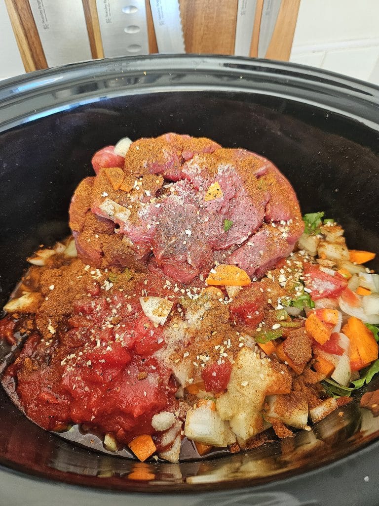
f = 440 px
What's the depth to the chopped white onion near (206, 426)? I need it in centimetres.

About 26.1 centimetres from the camera.

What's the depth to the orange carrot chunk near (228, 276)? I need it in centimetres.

About 28.6 centimetres from the camera.

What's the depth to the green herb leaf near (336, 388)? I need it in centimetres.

About 27.3 centimetres from the camera.

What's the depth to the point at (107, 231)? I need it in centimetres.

About 29.2 centimetres from the camera.

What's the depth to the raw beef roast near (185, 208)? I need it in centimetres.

About 28.7 centimetres from the camera.

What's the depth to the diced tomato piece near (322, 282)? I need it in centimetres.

About 29.2 centimetres from the camera.

